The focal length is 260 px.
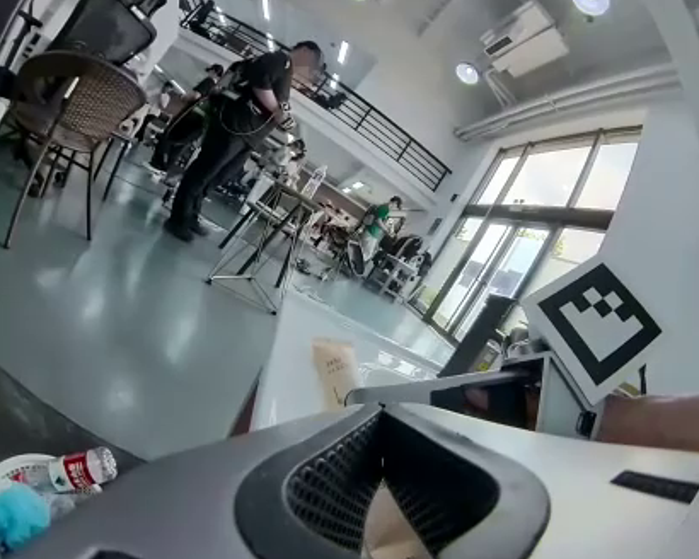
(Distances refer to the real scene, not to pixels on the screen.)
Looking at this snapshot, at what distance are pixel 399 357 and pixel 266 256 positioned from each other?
2272mm

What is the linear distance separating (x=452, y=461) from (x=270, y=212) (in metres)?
1.797

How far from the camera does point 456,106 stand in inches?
209.71

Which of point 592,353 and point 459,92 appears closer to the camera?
point 592,353

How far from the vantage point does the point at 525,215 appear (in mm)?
3510

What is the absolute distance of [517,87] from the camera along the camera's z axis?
3866mm

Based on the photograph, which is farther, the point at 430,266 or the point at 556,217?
the point at 430,266

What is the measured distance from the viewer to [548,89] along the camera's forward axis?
3.372 m

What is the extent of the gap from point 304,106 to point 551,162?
16.525ft

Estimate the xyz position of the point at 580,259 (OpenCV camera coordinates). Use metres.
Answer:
(2.861, -0.244, 2.477)

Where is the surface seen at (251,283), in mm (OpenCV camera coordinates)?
(-644, 28, 1667)

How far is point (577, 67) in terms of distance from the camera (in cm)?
256.0

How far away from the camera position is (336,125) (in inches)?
202.56

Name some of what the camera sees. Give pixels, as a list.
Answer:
- tan scrap (387,530)

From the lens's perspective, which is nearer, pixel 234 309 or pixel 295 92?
pixel 234 309

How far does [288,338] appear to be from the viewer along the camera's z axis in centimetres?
26.5

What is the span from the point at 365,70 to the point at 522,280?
234.75 inches

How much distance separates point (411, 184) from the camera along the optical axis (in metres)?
5.752
